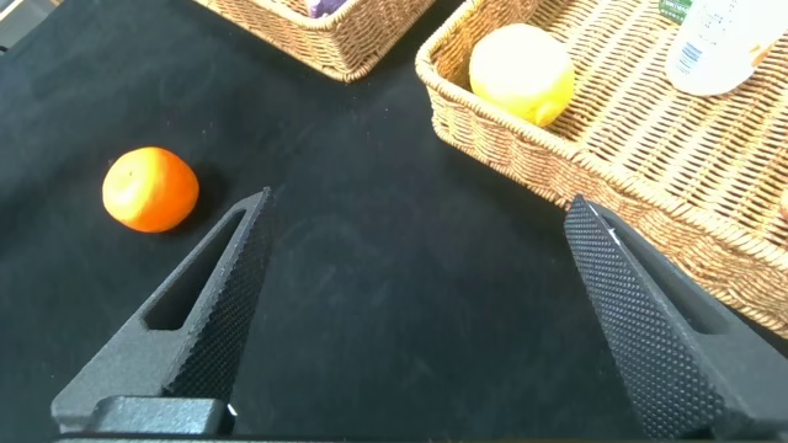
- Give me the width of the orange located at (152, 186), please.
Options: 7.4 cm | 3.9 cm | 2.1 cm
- 7.4 cm
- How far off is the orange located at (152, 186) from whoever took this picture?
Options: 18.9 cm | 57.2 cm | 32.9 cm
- 32.9 cm
